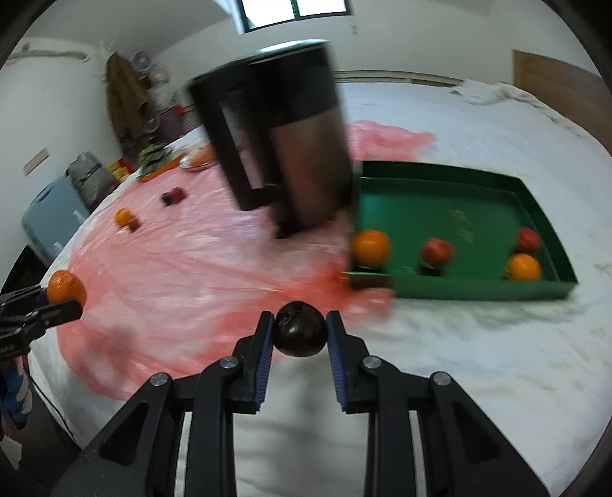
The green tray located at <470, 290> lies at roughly 172 millimetres from the camera.
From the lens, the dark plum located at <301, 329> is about 103 millimetres away.
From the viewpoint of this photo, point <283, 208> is 282 millimetres away.
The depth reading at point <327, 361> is 157 millimetres.
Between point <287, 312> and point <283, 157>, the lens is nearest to point <287, 312>.
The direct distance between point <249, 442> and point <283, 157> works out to 258 millimetres.
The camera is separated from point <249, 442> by 122 millimetres.
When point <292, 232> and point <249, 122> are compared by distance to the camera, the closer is point <249, 122>.
